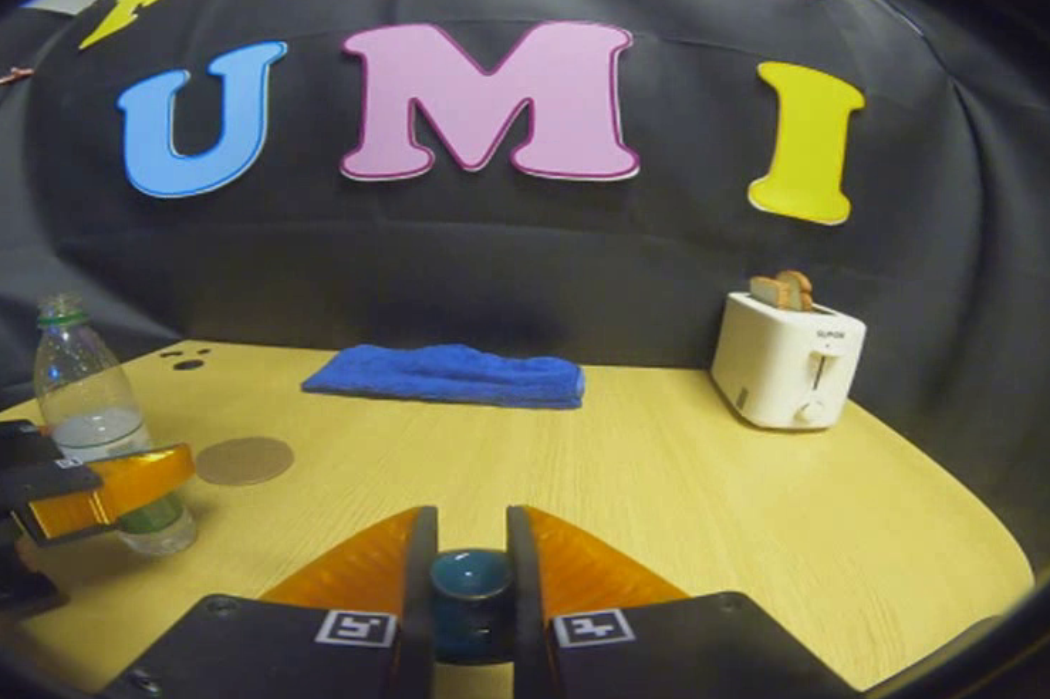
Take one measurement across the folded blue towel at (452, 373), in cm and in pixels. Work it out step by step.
Real size ≈ 36.3 cm
Opposite edges: (324, 365), (584, 383)
Apparent size = √((584 - 324)² + (383 - 365)²) = 261 px
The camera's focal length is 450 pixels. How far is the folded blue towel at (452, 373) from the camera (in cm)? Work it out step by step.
Depth = focal length × real size / apparent size = 450 × 36.3 / 261 = 62.6 cm
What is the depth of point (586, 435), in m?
0.47
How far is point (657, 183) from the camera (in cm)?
52.4
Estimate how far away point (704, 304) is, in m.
0.59
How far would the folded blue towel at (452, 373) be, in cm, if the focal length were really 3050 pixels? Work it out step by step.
Depth = focal length × real size / apparent size = 3050 × 36.3 / 261 = 424.2 cm
